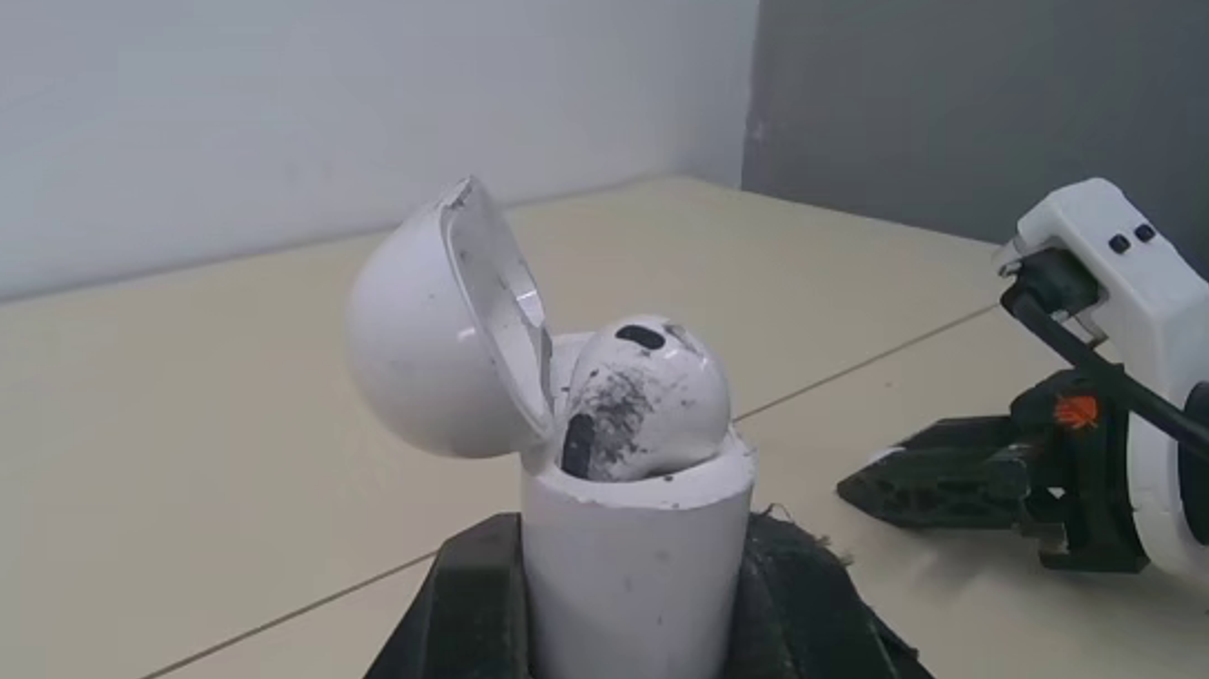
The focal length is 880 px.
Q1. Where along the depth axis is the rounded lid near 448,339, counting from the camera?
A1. Approximately 0.068 m

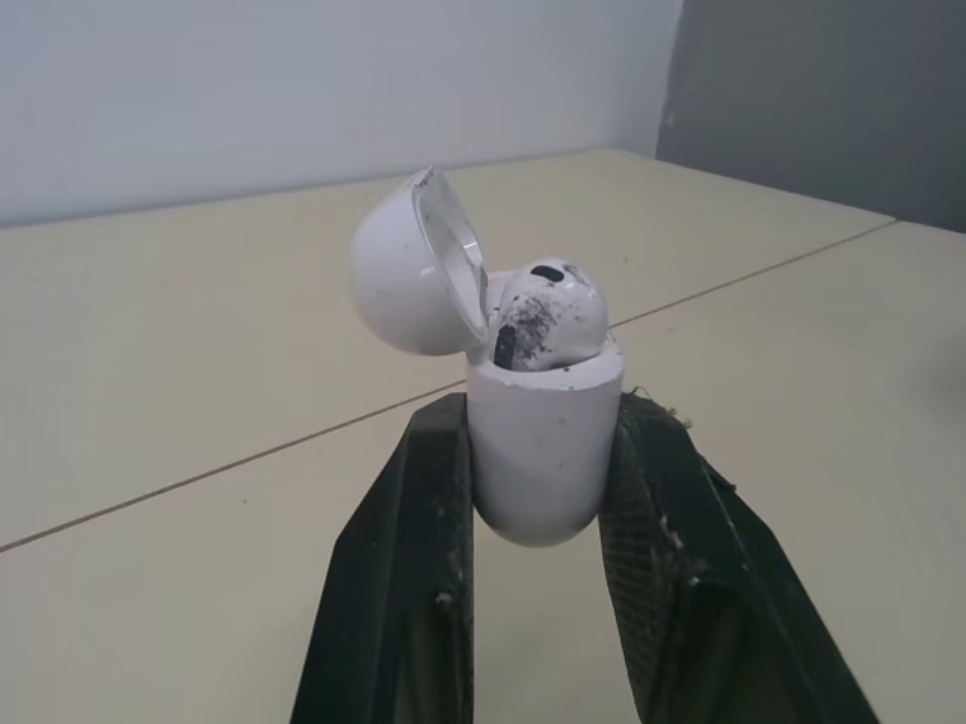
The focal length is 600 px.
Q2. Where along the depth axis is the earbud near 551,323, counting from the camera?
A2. Approximately 0.071 m

